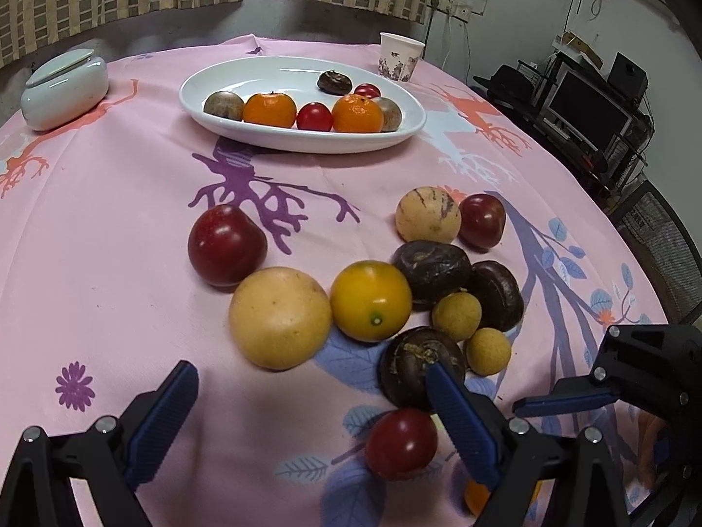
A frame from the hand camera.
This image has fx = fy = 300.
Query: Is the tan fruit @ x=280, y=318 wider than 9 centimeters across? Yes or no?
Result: no
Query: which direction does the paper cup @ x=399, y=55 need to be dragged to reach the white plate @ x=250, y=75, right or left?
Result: left
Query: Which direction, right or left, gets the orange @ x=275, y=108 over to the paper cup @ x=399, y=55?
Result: right
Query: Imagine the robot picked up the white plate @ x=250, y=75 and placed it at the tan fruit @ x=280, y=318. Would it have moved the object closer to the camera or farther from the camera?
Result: closer
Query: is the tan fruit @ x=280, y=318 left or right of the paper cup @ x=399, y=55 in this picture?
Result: left
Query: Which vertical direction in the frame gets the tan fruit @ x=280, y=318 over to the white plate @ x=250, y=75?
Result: up
